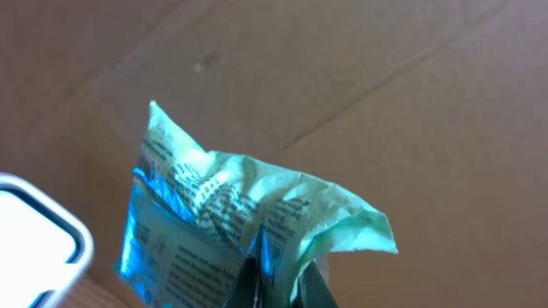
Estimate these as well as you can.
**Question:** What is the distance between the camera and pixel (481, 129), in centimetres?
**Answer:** 27.3

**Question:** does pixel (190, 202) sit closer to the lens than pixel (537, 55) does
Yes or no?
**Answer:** Yes.

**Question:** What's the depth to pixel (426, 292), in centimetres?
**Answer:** 33.9

